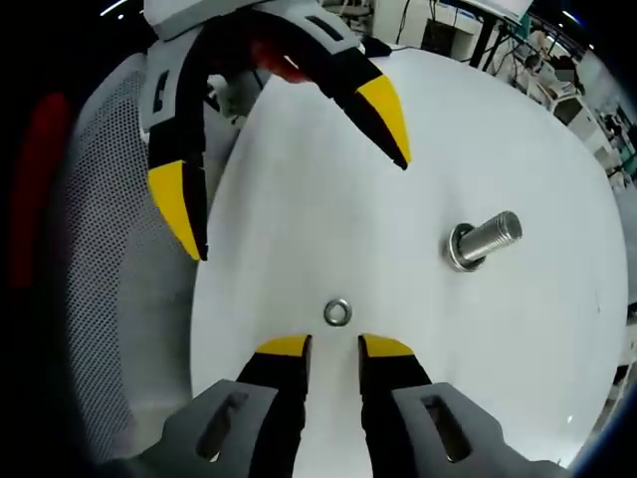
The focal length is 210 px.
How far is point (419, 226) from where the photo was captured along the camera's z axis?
154 mm

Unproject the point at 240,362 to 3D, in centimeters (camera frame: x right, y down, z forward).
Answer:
(-6.5, 9.1, 13.5)

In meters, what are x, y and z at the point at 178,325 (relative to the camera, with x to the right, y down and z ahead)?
(-0.136, 0.075, 0.152)

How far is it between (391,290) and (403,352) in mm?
65

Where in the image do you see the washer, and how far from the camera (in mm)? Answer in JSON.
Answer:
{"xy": [336, 314], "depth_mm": 141}

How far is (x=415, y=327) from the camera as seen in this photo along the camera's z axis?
0.443 ft

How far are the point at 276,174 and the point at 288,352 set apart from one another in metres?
0.144

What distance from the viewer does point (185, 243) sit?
0.267 ft

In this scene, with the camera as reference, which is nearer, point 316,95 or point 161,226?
point 161,226

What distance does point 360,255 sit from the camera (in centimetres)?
15.1

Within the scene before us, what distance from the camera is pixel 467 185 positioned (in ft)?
0.530

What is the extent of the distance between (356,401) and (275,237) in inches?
5.51

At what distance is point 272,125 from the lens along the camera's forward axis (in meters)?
0.192

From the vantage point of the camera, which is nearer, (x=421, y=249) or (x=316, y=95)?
(x=421, y=249)

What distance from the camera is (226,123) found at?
184 millimetres

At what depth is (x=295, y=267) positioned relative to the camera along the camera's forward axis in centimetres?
15.2

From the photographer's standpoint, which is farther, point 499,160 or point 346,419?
point 499,160

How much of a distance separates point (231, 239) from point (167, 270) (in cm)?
6.9
